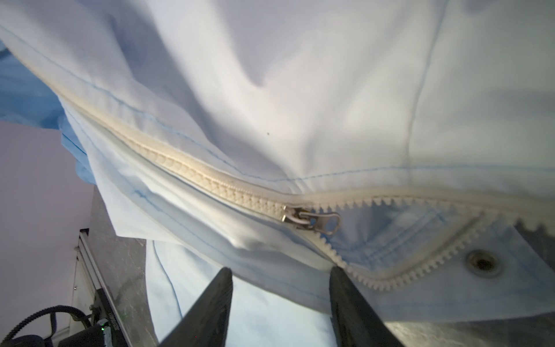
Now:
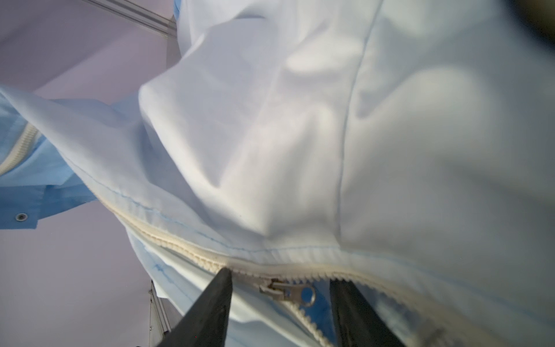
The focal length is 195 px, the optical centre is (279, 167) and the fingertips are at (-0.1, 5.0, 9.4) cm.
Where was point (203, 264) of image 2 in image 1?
[214, 187]
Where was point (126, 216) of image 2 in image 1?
[101, 117]
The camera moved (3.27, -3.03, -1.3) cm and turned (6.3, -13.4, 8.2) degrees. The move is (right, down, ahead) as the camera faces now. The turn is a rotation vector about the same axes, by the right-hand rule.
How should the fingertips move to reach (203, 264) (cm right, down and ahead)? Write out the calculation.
Same point in image 1: (214, 187)
Lens distortion: small
With the camera's turn undone = (214, 187) rotated by (-6.3, 13.4, -8.2) degrees = (266, 213)
Shift in x = 266 - 203 = 63 px
Pixels from centre = 266 - 279 = -13 px
Depth = (focal length * move right - pixels from centre * move ahead) / shift = (195 * 3.27 - (-13) * (-1.3)) / 63 = (637.65 - 16.9) / 63 = 620.75 / 63 = 9.9 cm
Right of the camera: about -3.9 cm
Down from the camera: about 4.6 cm
Offset = (right, down, depth) - fingertips = (-3.9, 4.6, 9.9) - (-0.1, 5.0, 9.4) = (-3.8, -0.4, 0.5) cm
Would the fingertips close on that exact spot? maybe
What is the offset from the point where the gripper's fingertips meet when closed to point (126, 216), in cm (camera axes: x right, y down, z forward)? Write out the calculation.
Same point in image 1: (101, 117)
Lens distortion: small, but non-square pixels can throw off triangulation
Depth by eye: about 10.9 cm
Right of the camera = (x - centre x) * depth / focal length = (126 - 279) * 10.9 / 195 = -8.6 cm
Down from the camera = (y - centre y) * depth / focal length = (216 - 167) * 10.9 / 195 = 2.7 cm
Offset = (right, down, depth) - fingertips = (-8.6, 2.7, 10.9) - (-0.1, 5.0, 9.4) = (-8.5, -2.3, 1.5) cm
Would the fingertips close on that exact spot? no
